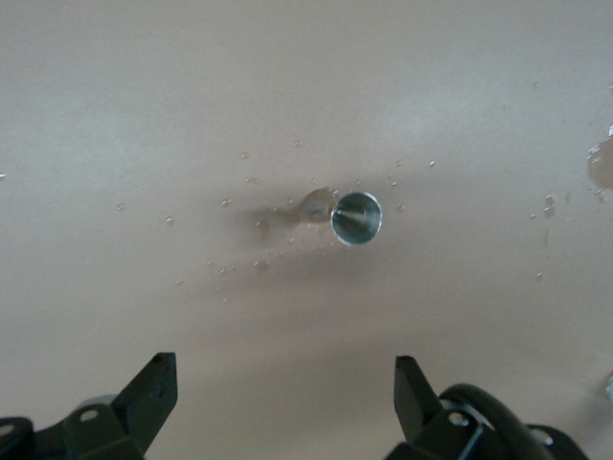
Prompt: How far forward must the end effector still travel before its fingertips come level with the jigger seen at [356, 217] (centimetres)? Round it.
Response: 18

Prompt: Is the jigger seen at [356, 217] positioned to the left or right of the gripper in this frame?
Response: right

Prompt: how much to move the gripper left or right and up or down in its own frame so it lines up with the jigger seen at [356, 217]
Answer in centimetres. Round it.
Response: right: 5, up: 6

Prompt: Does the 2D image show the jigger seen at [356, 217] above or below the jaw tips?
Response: above

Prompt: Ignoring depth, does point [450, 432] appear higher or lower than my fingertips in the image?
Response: lower

